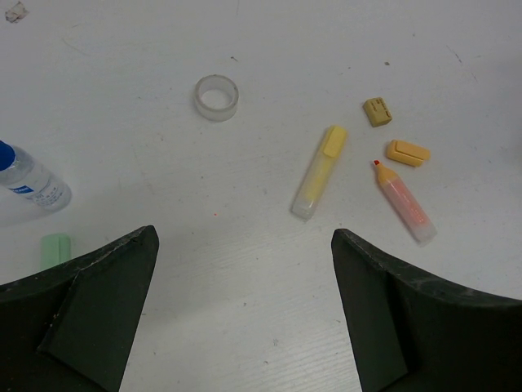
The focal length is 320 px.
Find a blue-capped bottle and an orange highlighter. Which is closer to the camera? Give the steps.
Blue-capped bottle: at (28, 182), depth ≈ 25.7 cm
Orange highlighter: at (405, 205), depth ≈ 35.2 cm
Comparison: 25.7 < 35.2
Closer: blue-capped bottle
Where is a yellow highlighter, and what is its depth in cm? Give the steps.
Position in the image: (318, 171)
Opposite edges: (308, 167), (330, 176)
Size in pixels = √((330 − 308)² + (176 − 167)²) = 24 px
Real size ≈ 2.6 cm
Distance from the camera = focal length × real size ÷ size in pixels = 320 × 2.6 ÷ 24 = 34.7 cm
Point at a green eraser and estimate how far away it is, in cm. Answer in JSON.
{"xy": [56, 247], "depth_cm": 29.1}
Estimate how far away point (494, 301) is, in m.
0.065
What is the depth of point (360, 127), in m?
0.389
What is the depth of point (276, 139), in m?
0.371
